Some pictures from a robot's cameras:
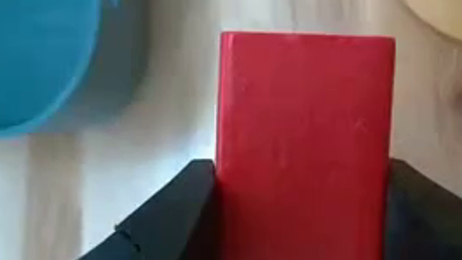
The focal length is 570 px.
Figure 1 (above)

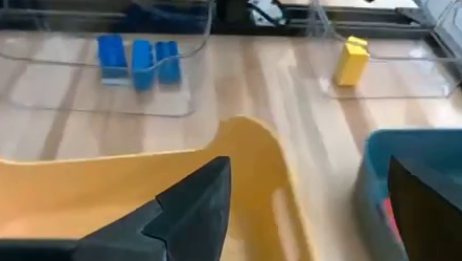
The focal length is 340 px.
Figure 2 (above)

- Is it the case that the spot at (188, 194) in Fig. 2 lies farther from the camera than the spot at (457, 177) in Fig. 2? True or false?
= False.
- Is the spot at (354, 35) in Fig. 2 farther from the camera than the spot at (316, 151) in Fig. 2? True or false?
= True.
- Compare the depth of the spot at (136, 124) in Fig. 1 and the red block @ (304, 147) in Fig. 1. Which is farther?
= spot at (136, 124) in Fig. 1
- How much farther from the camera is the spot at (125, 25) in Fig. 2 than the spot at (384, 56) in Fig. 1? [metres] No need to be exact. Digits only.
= 0.45
